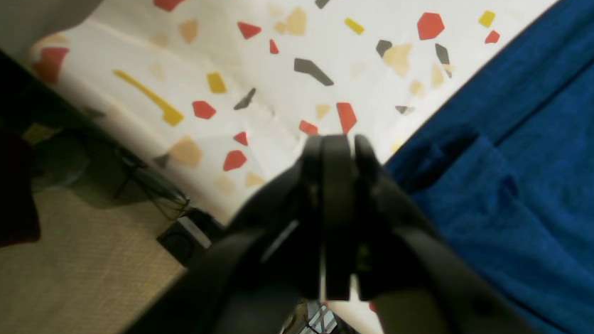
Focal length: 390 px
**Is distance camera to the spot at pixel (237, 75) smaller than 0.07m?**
no

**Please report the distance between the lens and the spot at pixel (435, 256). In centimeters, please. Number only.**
7.0

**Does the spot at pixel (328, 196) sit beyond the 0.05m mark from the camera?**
yes

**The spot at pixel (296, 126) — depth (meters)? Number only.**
0.178

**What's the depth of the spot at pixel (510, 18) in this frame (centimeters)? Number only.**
18.3

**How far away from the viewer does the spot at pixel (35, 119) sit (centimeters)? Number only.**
86.6

